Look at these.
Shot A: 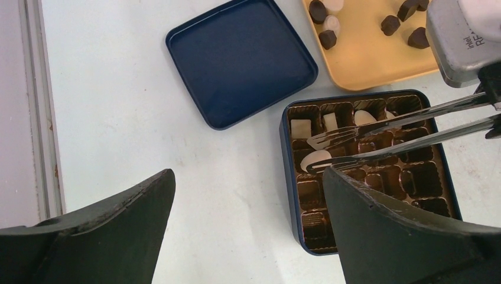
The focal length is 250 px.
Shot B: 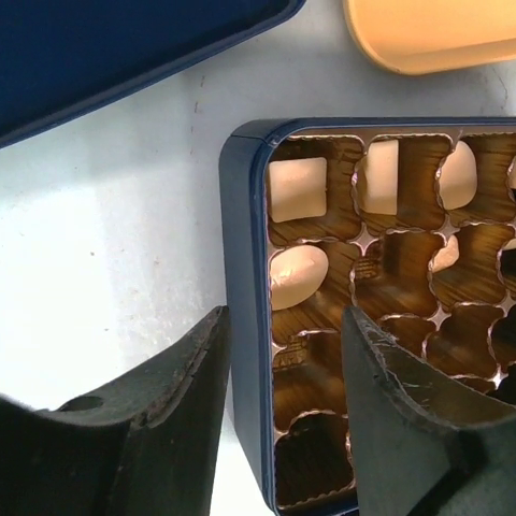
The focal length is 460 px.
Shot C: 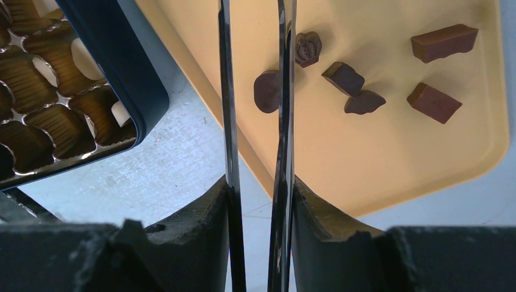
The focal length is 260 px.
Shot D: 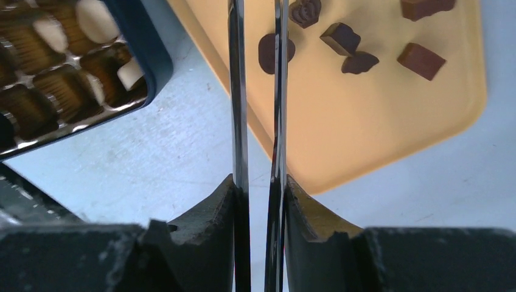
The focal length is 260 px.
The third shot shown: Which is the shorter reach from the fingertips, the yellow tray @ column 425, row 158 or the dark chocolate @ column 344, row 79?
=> the dark chocolate
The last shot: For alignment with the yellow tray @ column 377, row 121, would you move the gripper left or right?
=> right
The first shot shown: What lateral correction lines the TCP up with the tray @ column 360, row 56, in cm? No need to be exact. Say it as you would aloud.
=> seventeen centimetres right
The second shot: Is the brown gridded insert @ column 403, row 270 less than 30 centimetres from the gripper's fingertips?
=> yes
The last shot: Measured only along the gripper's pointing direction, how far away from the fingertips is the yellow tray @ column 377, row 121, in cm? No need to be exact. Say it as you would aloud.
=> twelve centimetres
